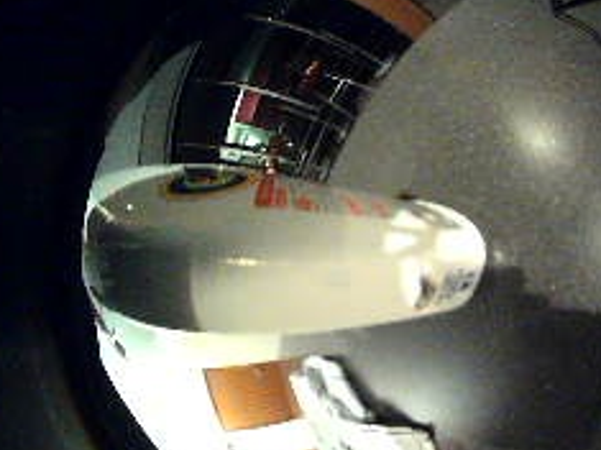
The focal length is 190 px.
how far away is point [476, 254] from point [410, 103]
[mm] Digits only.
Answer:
191
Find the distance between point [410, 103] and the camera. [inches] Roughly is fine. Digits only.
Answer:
7
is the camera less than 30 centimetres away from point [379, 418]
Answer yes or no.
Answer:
yes
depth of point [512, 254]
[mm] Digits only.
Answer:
66
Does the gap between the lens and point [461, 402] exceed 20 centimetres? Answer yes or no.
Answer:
no
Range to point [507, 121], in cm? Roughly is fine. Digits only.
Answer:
7
